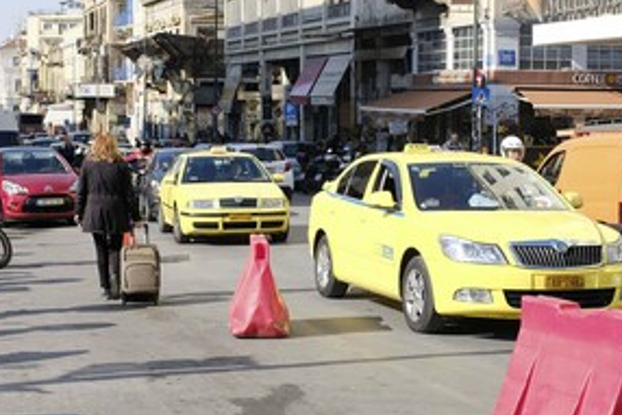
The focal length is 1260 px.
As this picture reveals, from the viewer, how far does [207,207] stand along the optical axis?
63.2 feet

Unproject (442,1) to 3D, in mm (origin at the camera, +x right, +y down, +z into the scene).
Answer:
(4188, -6576, 40026)

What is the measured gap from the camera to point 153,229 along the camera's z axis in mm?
23752

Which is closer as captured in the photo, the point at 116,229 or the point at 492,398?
the point at 492,398

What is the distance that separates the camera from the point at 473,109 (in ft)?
123

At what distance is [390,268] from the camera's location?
11.5 meters

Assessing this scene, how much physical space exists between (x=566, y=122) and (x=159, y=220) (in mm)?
18222

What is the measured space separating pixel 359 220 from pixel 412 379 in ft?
11.7

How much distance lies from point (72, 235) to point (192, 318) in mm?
10143

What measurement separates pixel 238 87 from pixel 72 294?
176ft

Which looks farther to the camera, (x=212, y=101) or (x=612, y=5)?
(x=212, y=101)

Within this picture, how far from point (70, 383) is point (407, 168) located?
4.25 meters

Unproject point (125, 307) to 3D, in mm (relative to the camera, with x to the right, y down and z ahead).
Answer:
(-1880, 1012, 12848)

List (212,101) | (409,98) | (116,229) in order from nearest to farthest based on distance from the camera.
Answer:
(116,229) < (409,98) < (212,101)

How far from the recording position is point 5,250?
54.6 ft

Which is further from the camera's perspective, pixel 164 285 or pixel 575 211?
pixel 164 285

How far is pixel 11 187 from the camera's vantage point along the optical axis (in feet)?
75.7

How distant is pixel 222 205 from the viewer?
19311 millimetres

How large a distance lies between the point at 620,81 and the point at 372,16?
38.2ft

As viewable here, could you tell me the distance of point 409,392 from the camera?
8.50 m

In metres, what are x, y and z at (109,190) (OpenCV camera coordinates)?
(-2.03, -0.18, 12.81)

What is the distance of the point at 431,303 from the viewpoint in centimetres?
1062

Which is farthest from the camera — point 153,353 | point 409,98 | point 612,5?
point 409,98
